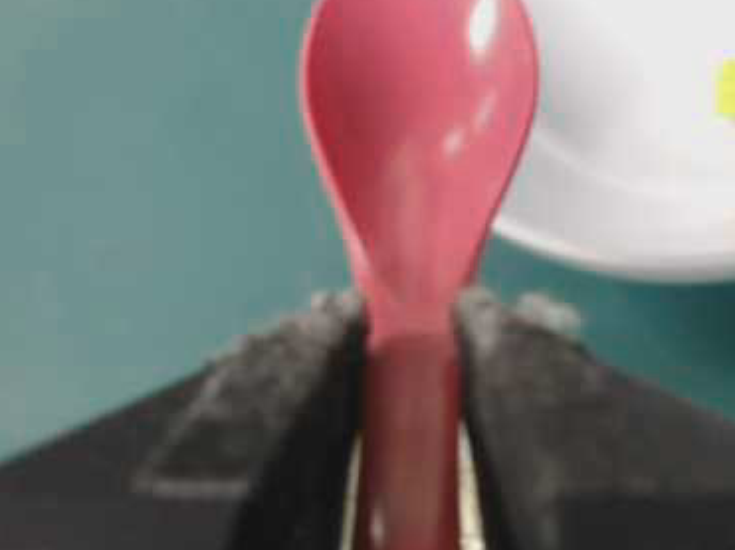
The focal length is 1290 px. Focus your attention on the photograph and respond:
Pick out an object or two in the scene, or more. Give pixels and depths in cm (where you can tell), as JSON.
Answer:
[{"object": "bowl", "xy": [636, 220], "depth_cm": 29.2}, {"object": "spoon", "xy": [420, 115]}]

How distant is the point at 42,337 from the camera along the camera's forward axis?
1.182ft

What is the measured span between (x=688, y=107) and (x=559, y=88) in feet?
0.104

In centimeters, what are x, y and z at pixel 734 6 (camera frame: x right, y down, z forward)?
(9.1, -6.7, 31.7)

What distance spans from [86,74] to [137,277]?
0.263 feet

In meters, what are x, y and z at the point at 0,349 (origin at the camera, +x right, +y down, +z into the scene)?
(-0.102, 0.021, 0.363)

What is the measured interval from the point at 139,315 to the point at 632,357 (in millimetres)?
135

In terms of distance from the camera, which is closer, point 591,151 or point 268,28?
point 591,151

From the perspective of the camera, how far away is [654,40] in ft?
1.052

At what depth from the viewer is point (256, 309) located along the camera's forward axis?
0.341 m

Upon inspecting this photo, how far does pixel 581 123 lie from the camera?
31.3 cm

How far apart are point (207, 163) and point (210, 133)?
10 mm

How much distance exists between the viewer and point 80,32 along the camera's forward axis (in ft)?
1.351

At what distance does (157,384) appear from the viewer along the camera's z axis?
13.42 inches

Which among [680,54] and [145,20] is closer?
[680,54]

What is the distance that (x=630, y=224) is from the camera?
289mm

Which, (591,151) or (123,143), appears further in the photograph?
(123,143)

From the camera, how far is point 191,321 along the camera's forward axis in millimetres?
346
